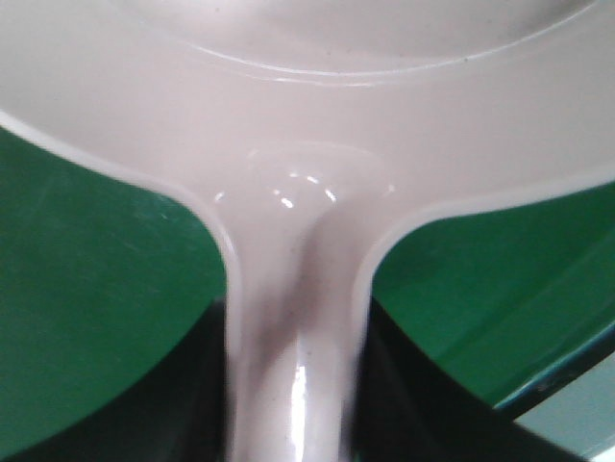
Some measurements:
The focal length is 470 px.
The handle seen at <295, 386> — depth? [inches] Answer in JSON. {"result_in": 4.1}
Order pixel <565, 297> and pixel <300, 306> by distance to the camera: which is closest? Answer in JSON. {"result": "pixel <300, 306>"}
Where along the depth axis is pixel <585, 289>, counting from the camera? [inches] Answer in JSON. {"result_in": 7.5}
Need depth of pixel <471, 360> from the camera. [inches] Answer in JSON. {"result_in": 8.5}
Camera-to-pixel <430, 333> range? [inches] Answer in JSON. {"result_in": 8.2}
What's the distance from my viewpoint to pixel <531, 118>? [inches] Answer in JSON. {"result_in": 4.5}
